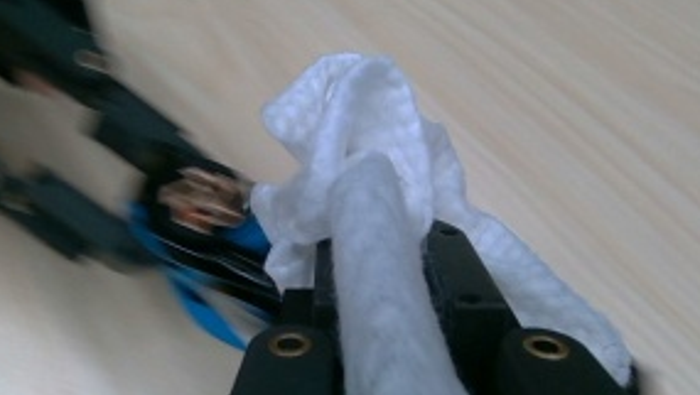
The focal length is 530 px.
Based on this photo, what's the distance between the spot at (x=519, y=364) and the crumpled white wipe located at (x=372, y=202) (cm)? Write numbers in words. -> Four centimetres
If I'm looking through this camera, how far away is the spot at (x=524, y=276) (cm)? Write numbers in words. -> Eleven centimetres
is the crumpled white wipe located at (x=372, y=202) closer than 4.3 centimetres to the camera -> No
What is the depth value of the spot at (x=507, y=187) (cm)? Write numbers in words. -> Twenty-two centimetres
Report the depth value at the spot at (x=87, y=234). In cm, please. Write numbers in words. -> Thirteen centimetres
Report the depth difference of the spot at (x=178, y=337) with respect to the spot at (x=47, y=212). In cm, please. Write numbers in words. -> Four centimetres
